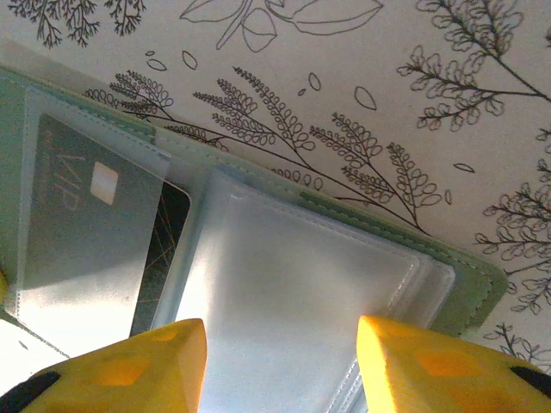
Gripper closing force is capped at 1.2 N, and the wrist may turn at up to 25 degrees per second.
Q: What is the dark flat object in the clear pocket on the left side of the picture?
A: Card
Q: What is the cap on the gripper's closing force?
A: The closing force is capped at 1.2 N.
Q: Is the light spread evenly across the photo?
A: No, there are bright patches near the bottom and shadows elsewhere.
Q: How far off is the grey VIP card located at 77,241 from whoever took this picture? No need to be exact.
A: roughly 0.11 m
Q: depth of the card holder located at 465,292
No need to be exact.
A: roughly 0.09 m
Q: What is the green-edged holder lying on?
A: A pale surface with leafy line drawings
